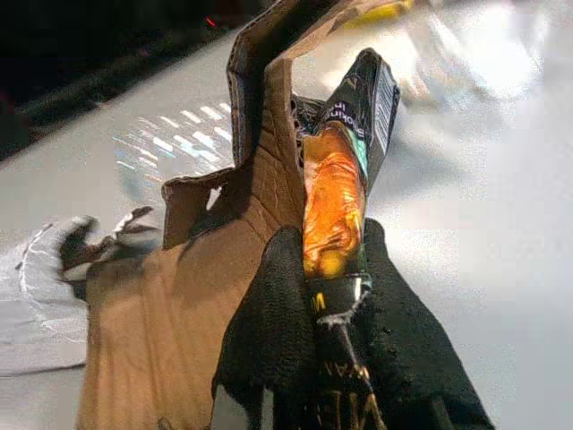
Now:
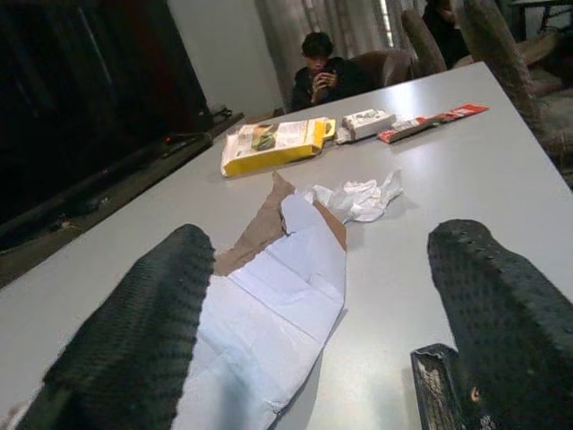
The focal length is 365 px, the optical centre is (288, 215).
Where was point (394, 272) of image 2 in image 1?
[551, 141]
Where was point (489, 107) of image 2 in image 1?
out of view
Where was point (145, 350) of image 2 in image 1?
on the gripper
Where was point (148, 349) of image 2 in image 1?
on the gripper
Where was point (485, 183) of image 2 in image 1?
out of view
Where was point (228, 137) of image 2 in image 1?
out of view
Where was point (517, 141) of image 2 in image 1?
out of view
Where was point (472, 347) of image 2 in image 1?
on the gripper
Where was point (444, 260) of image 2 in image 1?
on the gripper
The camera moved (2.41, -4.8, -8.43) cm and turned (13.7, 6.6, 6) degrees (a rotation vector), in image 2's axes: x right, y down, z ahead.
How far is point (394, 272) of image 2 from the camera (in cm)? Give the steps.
Match in image 1: (551, 141)
Lens distortion: small
With the camera's turn undone = (551, 141) rotated by (-13.7, -6.6, -6) degrees = (482, 209)
Parallax in x = 482 - 394 = 88 px
Pixels from centre = 482 - 288 = 194 px
Depth = (focal length × move right - pixels from centre × move ahead) / parallax = (365 × 2.41 - 194 × (-8.43)) / 88 = (879.65 - (-1635.42)) / 88 = 2515.07 / 88 = 28.6 cm
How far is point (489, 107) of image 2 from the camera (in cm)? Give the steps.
Match in image 1: out of view, so can't triangulate
Depth by eye ≈ 54.9 cm
